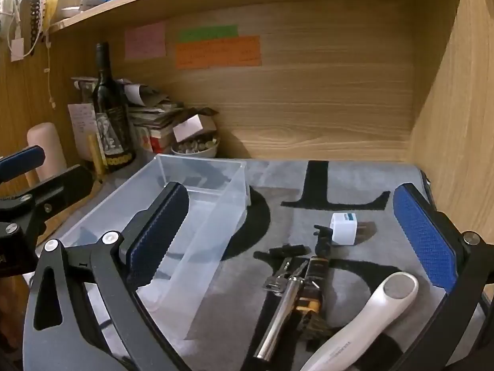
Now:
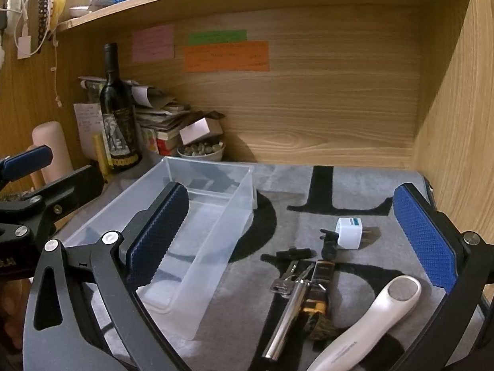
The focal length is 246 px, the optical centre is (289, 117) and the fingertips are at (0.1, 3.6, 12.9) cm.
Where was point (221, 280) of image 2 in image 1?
[213, 278]
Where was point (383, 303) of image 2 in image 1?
[378, 301]
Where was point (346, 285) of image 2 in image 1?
[341, 282]
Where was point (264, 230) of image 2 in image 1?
[258, 227]
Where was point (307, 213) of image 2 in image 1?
[301, 209]
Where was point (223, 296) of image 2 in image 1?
[216, 295]
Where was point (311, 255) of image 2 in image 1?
[305, 251]
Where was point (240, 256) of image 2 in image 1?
[232, 254]
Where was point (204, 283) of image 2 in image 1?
[195, 281]
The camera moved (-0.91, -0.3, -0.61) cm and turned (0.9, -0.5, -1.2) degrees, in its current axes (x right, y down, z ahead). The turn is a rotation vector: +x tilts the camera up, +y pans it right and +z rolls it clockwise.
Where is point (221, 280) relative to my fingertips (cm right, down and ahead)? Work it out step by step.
In image 1: (213, 278)
Lens distortion: too large to triangulate
Depth by eye ≈ 22.9 cm
Right of the camera ≈ -7.9 cm
Down from the camera ≈ 18.6 cm
Offset = (right, down, depth) − fingertips = (-7.9, 18.6, 22.9) − (0.1, 3.6, 12.9) = (-8.0, 15.0, 10.0) cm
Between the fingers? no
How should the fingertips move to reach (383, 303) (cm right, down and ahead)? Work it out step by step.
In image 1: (378, 301)
Lens distortion: too large to triangulate
Depth by eye ≈ 16.4 cm
Right of the camera ≈ 8.5 cm
Down from the camera ≈ 16.9 cm
Offset = (right, down, depth) − fingertips = (8.5, 16.9, 16.4) − (0.1, 3.6, 12.9) = (8.4, 13.3, 3.5) cm
Between the fingers? no
